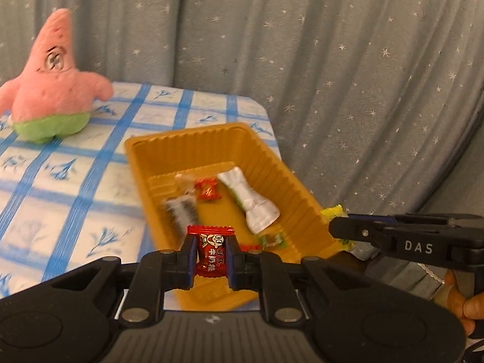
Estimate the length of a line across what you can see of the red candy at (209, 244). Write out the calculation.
Real size ≈ 3.0 cm
Edge pixels: (208, 277), (211, 226)
Size in pixels = √((211 - 208)² + (277 - 226)²) = 51 px
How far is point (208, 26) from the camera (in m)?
0.649
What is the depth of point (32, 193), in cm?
34.5
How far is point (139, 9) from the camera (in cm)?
53.5
